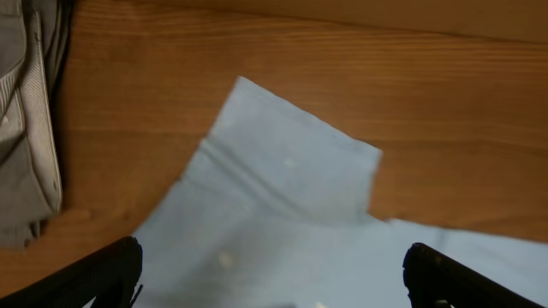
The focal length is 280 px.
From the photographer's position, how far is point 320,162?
340 mm

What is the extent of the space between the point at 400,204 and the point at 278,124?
0.182 m

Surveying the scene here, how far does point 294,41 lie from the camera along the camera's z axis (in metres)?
0.364

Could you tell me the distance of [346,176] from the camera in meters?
0.342

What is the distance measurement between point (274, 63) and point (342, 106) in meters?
0.102

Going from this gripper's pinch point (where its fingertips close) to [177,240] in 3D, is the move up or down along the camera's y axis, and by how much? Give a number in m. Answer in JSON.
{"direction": "down", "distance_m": 0.060}

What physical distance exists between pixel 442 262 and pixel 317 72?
0.316m

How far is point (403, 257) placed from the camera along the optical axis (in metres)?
0.335

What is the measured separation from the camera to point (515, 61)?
0.409m

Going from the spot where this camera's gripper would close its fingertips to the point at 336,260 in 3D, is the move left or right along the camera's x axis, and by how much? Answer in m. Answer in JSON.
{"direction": "right", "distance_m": 0.073}

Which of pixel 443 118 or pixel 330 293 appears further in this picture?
pixel 443 118

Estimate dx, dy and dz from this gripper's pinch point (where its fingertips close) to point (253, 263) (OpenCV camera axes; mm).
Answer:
(-23, 88, 214)

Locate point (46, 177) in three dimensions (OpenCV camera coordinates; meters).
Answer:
(-0.215, 0.021, 0.259)

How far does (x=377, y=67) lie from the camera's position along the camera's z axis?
375 mm

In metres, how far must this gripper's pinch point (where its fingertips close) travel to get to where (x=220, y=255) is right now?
0.233

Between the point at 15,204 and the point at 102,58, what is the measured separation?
0.587 ft

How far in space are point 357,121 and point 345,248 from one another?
0.517 ft

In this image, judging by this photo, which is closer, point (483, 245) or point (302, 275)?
point (302, 275)

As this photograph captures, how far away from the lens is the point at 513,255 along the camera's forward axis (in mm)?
356

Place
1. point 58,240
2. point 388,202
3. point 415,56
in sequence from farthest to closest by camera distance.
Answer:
1. point 415,56
2. point 388,202
3. point 58,240

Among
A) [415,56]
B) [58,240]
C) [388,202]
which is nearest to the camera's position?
[58,240]

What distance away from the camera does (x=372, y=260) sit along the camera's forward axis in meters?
0.329

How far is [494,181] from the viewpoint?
1.214 ft

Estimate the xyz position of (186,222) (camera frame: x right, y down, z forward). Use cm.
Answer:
(-9.8, 7.5, 30.7)

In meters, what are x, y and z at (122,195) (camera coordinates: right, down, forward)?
(-0.168, 0.044, 0.303)

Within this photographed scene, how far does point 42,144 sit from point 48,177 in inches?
1.31
